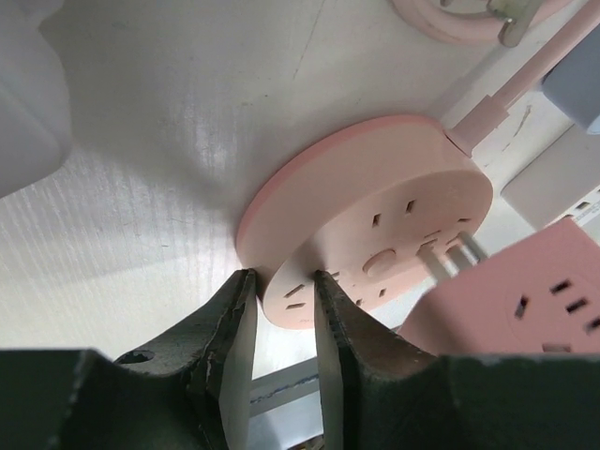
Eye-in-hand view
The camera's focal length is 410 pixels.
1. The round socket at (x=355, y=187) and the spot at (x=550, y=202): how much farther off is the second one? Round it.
0.09m
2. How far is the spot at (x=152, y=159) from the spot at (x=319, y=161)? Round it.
0.05m
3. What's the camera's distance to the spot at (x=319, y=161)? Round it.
0.13m
